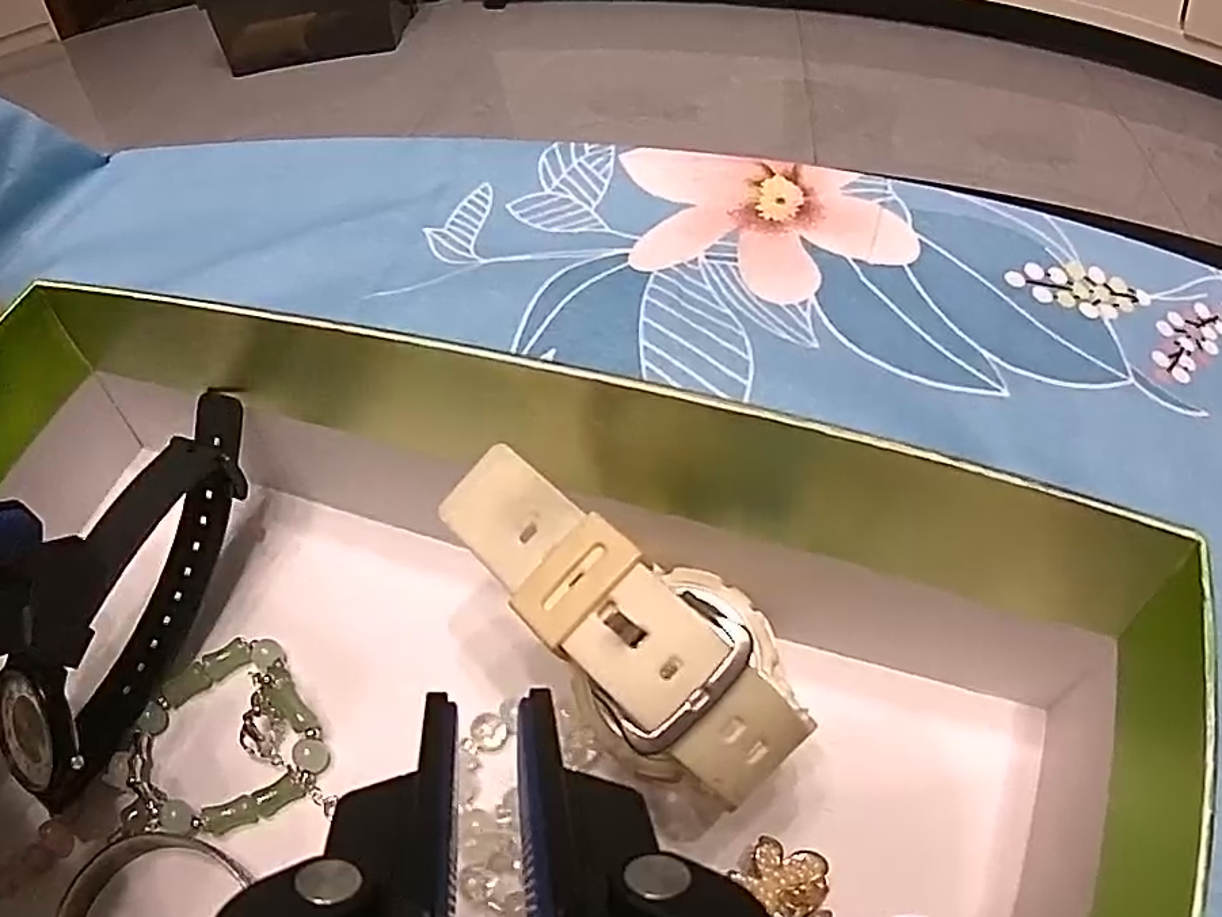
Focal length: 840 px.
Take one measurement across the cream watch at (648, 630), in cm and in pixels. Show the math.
Real span ≈ 7.5 cm
Endpoints: (488, 451), (773, 771)
Span in the image = sqrt((773 - 488)^2 + (771 - 451)^2) = 429 px
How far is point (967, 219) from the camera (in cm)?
26.1
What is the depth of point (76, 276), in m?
0.33
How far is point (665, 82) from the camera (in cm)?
122.9
